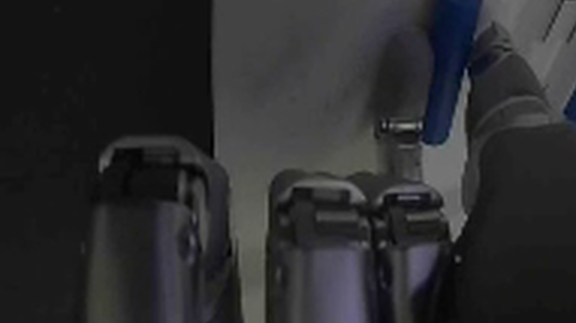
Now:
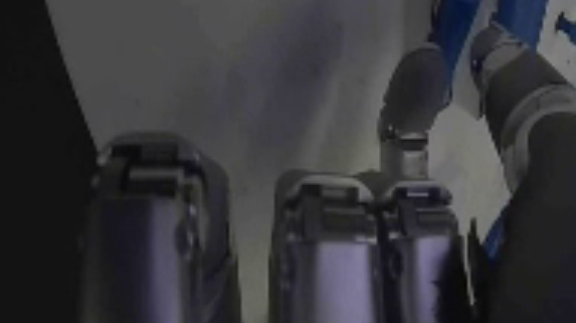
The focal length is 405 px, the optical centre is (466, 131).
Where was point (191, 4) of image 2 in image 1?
out of view
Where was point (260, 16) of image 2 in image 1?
out of view
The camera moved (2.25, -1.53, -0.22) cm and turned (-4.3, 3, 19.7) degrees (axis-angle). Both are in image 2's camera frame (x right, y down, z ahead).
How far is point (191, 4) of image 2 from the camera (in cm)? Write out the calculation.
Match in image 1: out of view, so can't triangulate
Estimated depth: about 9.2 cm
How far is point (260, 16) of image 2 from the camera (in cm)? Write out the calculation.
Match in image 1: out of view, so can't triangulate
Estimated depth: about 11.2 cm
